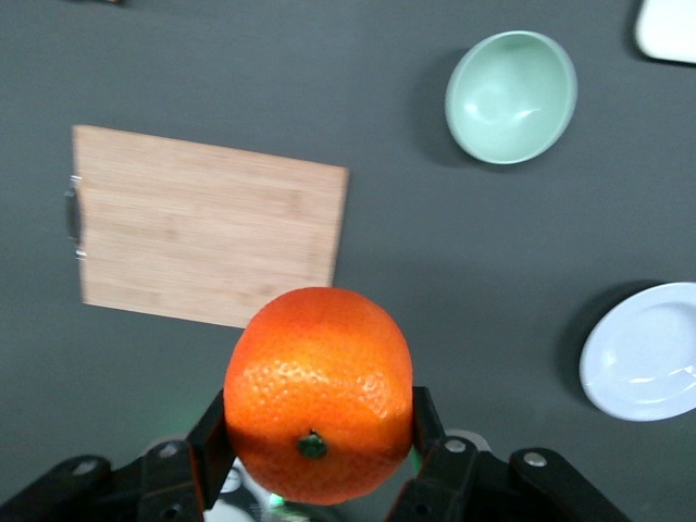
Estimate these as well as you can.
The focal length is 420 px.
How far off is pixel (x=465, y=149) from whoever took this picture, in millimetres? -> 470 millimetres
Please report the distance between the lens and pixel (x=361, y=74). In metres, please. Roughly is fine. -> 0.49 metres
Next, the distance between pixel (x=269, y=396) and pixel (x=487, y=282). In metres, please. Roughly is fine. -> 0.50 metres
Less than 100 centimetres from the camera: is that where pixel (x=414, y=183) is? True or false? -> true
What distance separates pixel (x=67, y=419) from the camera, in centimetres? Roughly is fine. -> 65 centimetres
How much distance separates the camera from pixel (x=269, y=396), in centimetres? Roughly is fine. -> 12 centimetres
